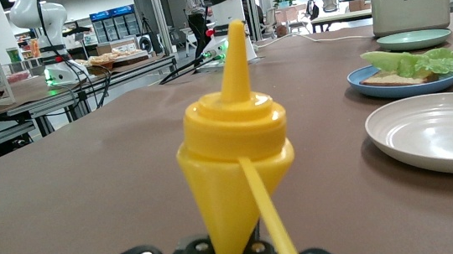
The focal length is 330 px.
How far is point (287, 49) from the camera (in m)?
1.32
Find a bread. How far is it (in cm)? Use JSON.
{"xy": [382, 79], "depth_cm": 59.3}
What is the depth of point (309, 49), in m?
1.22
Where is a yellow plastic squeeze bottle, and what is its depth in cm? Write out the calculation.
Location: (234, 123)
Edge pixels: (186, 178), (291, 146)
Apparent size = sqrt((291 - 186)^2 + (178 - 146)^2) = 110 px
True size: about 4.0 cm
Depth = focal length * true size / apparent size = 330 * 4.0 / 110 = 12.0 cm
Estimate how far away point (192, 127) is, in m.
0.11
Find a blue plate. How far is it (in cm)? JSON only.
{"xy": [446, 80], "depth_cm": 51.4}
